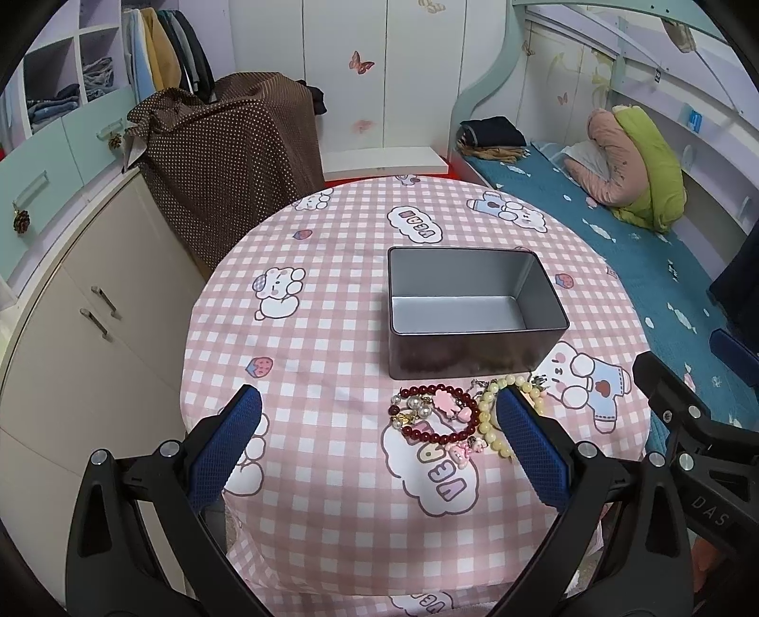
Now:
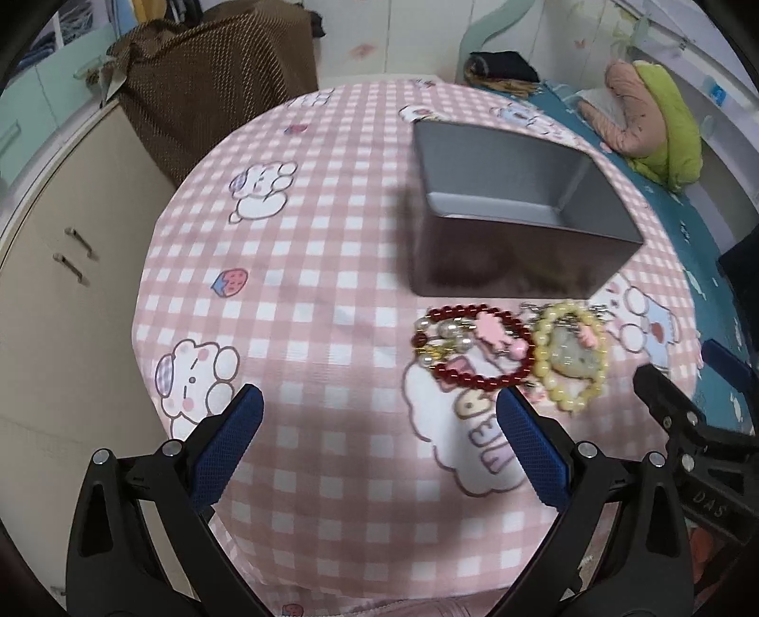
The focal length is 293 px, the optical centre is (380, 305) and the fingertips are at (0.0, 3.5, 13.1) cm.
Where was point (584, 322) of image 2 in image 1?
[524, 390]
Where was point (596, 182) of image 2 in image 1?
[539, 277]
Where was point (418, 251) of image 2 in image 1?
[390, 351]
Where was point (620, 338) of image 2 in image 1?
[561, 399]
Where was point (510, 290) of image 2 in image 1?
[464, 371]
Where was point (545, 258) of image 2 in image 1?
[492, 346]
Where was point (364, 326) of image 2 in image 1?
[356, 401]
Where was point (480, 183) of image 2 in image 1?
[445, 287]
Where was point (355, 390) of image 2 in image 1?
[349, 443]
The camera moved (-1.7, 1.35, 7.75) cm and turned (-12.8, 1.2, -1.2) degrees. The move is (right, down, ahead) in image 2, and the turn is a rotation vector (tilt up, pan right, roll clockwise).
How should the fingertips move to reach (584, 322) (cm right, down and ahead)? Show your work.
Same point in image 1: (524, 390)
Lens distortion: too large to triangulate
Depth ≈ 16.0 cm
Right of the camera ≈ 13.6 cm
Down from the camera ≈ 1.1 cm
From the fingertips = (right, down, depth) − fingertips = (13.6, 1.1, 16.0) − (0.0, 3.5, 13.1) = (13.6, -2.4, 2.9) cm
Between the fingers? no
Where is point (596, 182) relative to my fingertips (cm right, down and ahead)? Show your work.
Same point in image 1: (539, 277)
Lens distortion: too large to triangulate
Depth ≈ 15.9 cm
Right of the camera ≈ 16.1 cm
Down from the camera ≈ -9.2 cm
From the fingertips = (right, down, depth) − fingertips = (16.1, -9.2, 15.9) − (0.0, 3.5, 13.1) = (16.1, -12.7, 2.8) cm
Between the fingers? no
